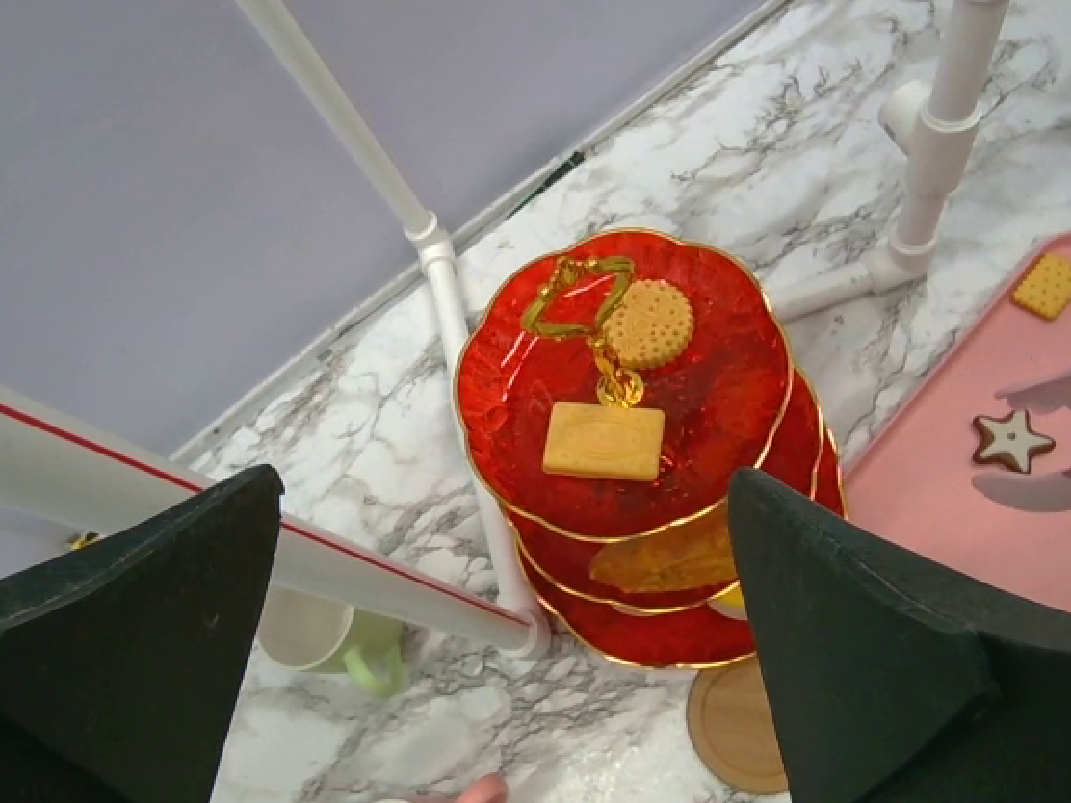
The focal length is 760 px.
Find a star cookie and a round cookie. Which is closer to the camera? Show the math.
Star cookie: at (1012, 445), depth: about 51.0 cm
Round cookie: at (648, 330), depth: about 37.5 cm
Compare the depths: 37.5 < 51.0
Closer to the camera: round cookie
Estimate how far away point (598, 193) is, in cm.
71.2
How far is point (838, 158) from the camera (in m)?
0.650
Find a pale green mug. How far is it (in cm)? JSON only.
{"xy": [309, 634], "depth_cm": 55.3}
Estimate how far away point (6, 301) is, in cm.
55.1
